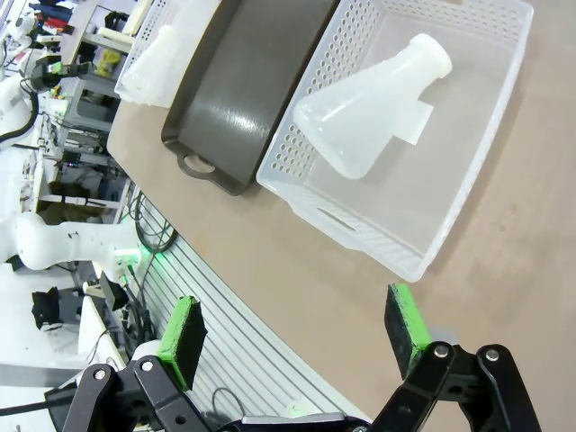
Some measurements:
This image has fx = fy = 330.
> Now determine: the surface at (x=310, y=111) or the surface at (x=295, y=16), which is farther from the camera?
surface at (x=295, y=16)
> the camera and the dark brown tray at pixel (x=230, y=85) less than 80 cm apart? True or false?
true
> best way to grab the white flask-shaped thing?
Grip it around the narrow neck
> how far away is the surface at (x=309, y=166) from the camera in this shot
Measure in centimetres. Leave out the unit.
41.6
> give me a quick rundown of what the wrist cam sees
An open gripper with green-tipped fingers is over a tan work surface. On the surface there's a dark tray next to a translucent white plastic basket with a white flask-shaped object in it, plus another white container partly in view at the top. White robot arms, cables and lab clutter are visible off to the left.
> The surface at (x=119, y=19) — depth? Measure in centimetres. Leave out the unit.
330.6
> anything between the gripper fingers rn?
No, the gripper is open and empty
